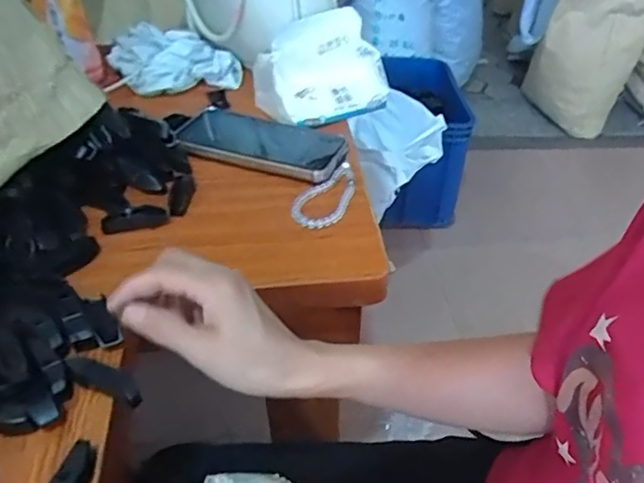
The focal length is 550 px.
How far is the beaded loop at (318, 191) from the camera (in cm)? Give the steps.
Edge pixels: (293, 219), (353, 173)
True size ≈ 7.4 cm
Size in pixels = sqrt((353 - 293)^2 + (219 - 173)^2) = 76 px
Depth = focal length * true size / size in pixels = 550 * 7.4 / 76 = 53.6 cm
